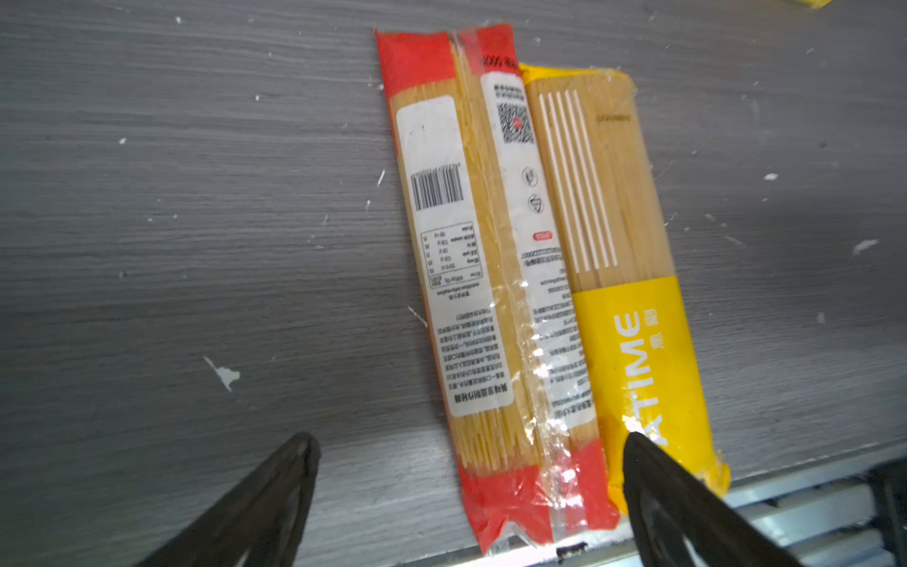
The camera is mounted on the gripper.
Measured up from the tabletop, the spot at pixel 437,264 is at 0.021 m.
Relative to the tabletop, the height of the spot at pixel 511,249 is 0.029 m.
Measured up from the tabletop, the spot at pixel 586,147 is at 0.027 m.
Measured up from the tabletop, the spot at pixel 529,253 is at 0.030 m.
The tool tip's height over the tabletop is 0.092 m.
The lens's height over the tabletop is 0.191 m.
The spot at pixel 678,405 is 0.033 m above the tabletop.
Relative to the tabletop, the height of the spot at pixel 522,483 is 0.030 m.
